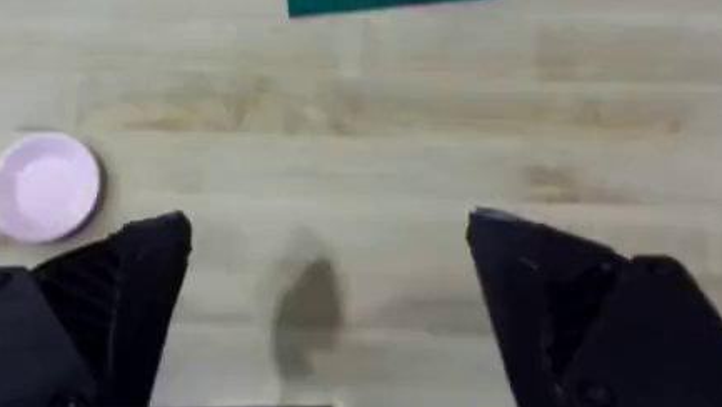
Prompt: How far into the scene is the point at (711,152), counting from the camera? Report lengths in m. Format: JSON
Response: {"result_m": 0.438}

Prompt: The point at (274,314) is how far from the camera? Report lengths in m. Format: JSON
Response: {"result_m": 0.408}

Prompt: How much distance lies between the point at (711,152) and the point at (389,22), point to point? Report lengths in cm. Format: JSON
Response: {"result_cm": 24.4}

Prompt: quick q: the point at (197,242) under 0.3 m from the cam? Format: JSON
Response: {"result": false}

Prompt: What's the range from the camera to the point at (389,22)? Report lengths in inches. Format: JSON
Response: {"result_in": 18.0}

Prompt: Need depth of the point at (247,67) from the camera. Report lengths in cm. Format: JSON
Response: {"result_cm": 44.6}

